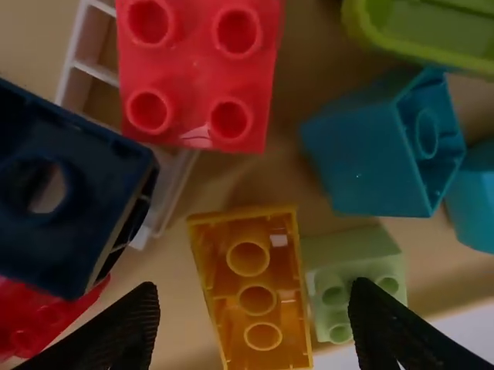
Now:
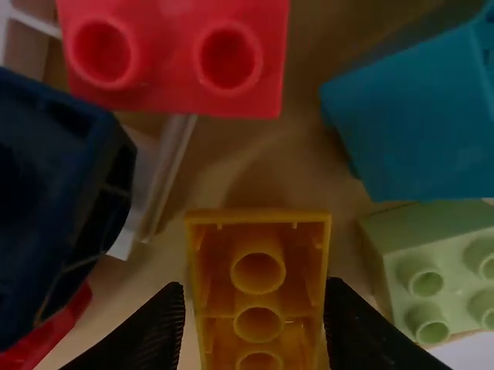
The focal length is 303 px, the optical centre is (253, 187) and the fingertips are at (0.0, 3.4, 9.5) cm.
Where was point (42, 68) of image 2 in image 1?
[86, 98]
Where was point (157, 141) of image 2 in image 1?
[173, 157]
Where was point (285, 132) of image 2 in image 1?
[273, 155]
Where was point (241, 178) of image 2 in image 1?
[236, 189]
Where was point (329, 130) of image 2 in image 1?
[306, 157]
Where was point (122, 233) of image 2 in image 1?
[140, 229]
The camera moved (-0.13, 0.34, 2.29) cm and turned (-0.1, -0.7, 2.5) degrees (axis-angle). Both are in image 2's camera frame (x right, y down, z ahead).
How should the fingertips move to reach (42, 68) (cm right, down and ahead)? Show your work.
Same point in image 1: (86, 98)
Lens distortion: small
With the camera's turn undone = (86, 98) rotated by (0.1, 0.7, -2.5) degrees = (87, 105)
Shift in x = 87 - 42 = 45 px
Pixels from centre = 87 - 253 = -166 px
Depth = (focal length * move right - pixels from centre * move ahead) / shift = (303 * (-0.13) - (-166) * 2.29) / 45 = (-39.39 - (-380.14)) / 45 = 340.75 / 45 = 7.6 cm
Right of the camera = (x - centre x) * depth / focal length = (42 - 253) * 7.6 / 303 = -5.3 cm
Down from the camera = (y - centre y) * depth / focal length = (68 - 187) * 7.6 / 303 = -3.0 cm
Offset = (right, down, depth) - fingertips = (-5.3, -3.0, 7.6) - (0.0, 3.4, 9.5) = (-5.3, -6.4, -1.9) cm
Would the fingertips close on that exact spot? no
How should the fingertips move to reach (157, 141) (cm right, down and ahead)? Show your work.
Same point in image 1: (173, 157)
Lens distortion: small
With the camera's turn undone = (173, 157) rotated by (0.1, 0.7, -2.5) degrees = (176, 160)
Shift in x = 176 - 157 = 19 px
Pixels from centre = 176 - 253 = -77 px
Depth = (focal length * move right - pixels from centre * move ahead) / shift = (303 * (-0.13) - (-77) * 2.29) / 19 = (-39.39 - (-176.33)) / 19 = 136.94 / 19 = 7.2 cm
Right of the camera = (x - centre x) * depth / focal length = (157 - 253) * 7.2 / 303 = -2.3 cm
Down from the camera = (y - centre y) * depth / focal length = (141 - 187) * 7.2 / 303 = -1.1 cm
Offset = (right, down, depth) - fingertips = (-2.3, -1.1, 7.2) - (0.0, 3.4, 9.5) = (-2.3, -4.5, -2.3) cm
Would the fingertips close on that exact spot? no
